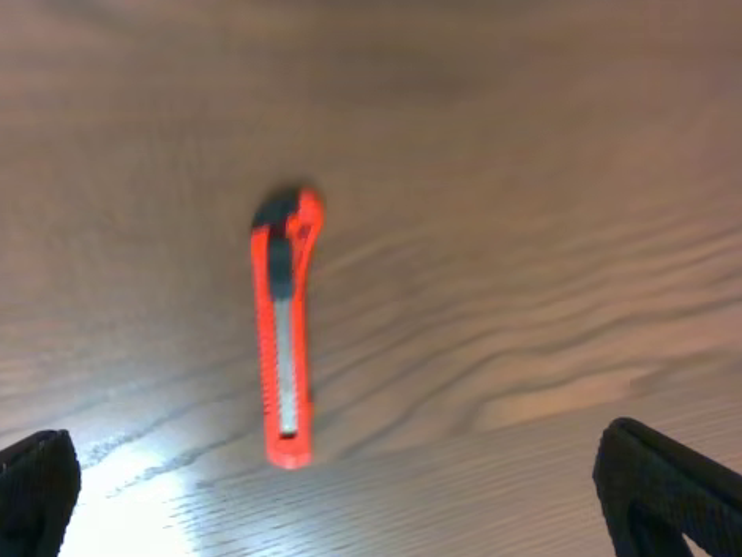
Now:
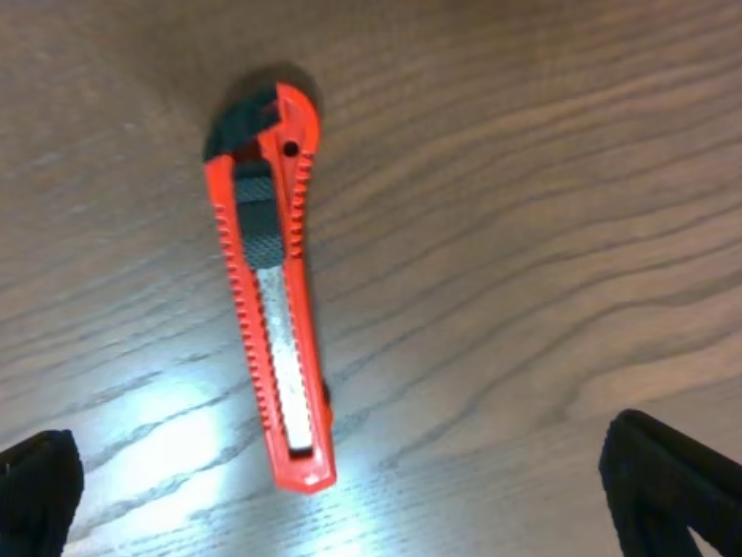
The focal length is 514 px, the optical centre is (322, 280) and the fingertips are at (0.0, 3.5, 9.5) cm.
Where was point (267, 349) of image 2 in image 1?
[274, 357]
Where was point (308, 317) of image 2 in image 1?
[304, 338]
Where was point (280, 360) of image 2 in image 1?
[281, 365]
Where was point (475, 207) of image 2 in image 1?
[418, 276]
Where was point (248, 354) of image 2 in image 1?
[260, 359]
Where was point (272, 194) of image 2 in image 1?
[290, 256]
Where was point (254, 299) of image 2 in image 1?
[270, 323]
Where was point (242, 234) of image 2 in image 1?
[269, 280]
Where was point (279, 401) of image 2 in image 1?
[278, 394]
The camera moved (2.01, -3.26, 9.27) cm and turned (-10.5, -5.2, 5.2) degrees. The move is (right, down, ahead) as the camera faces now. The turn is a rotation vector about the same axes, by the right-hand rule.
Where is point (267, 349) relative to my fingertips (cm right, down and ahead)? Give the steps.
In image 1: (274, 357)
Lens distortion: small
With the camera's turn undone = (274, 357) rotated by (10.5, 5.2, -5.2) degrees = (324, 264)
Disparity in y = 264 - 349 = -85 px
Pixels from centre = 264 - 280 = -16 px
Depth = (focal length * move down - pixels from centre * move ahead) / disparity = (514 * (-3.26) - (-16) * 9.27) / (-85) = (-1675.64 - (-148.32)) / (-85) = -1527.32 / (-85) = 18.0 cm
Right of the camera = (x - centre x) * depth / focal length = (267 - 322) * 18.0 / 514 = -1.9 cm
Down from the camera = (y - centre y) * depth / focal length = (349 - 280) * 18.0 / 514 = 2.4 cm
From the fingertips = (right, down, depth) - fingertips = (-1.9, 2.4, 18.0) - (0.0, 3.5, 9.5) = (-1.9, -1.1, 8.5) cm
Between the fingers? no
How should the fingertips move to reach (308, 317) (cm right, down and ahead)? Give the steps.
In image 1: (304, 338)
Lens distortion: small
With the camera's turn undone = (304, 338) rotated by (10.5, 5.2, -5.2) degrees = (352, 243)
Disparity in y = 243 - 317 = -74 px
Pixels from centre = 243 - 280 = -37 px
Depth = (focal length * move down - pixels from centre * move ahead) / disparity = (514 * (-3.26) - (-37) * 9.27) / (-74) = (-1675.64 - (-342.99)) / (-74) = -1332.65 / (-74) = 18.0 cm
Right of the camera = (x - centre x) * depth / focal length = (308 - 322) * 18.0 / 514 = -0.5 cm
Down from the camera = (y - centre y) * depth / focal length = (317 - 280) * 18.0 / 514 = 1.3 cm
From the fingertips = (right, down, depth) - fingertips = (-0.5, 1.3, 18.0) - (0.0, 3.5, 9.5) = (-0.5, -2.2, 8.5) cm
Between the fingers? no
